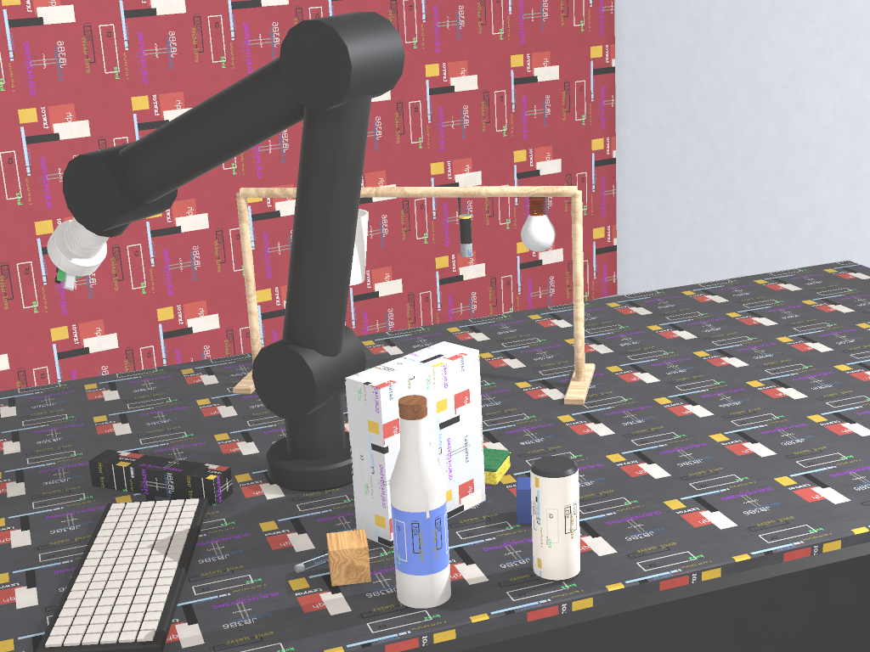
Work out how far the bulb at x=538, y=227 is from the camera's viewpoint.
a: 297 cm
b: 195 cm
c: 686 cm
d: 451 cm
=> b
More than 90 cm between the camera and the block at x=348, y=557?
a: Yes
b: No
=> a
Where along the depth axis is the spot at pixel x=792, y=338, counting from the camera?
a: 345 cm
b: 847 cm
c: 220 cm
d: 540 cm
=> c
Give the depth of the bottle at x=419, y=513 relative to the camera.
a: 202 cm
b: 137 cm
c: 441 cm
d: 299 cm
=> b
